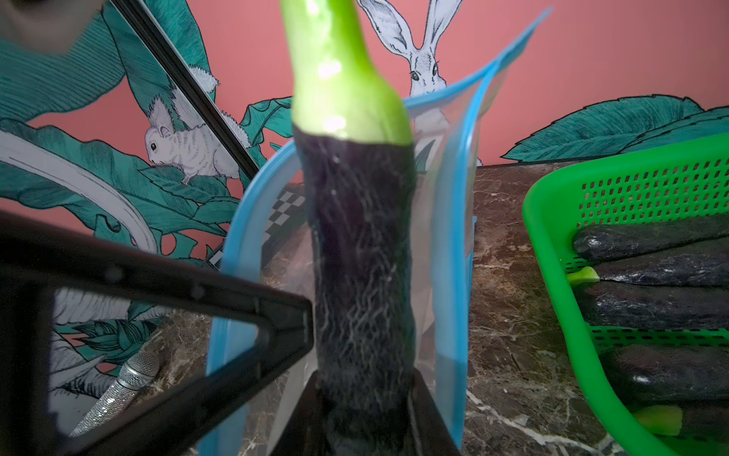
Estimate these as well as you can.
Q1. Quick one: fingertip distance to the green basket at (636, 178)?
A1. 13.7 in.

Q2. Does the TCP fall short of the dark purple eggplant at (654, 374) after 1.8 in along its heading?
A2. Yes.

Q3. By how much, and which way, is the dark purple eggplant at (654, 374) off to the side of the gripper?
A3. Right 8.9 in.

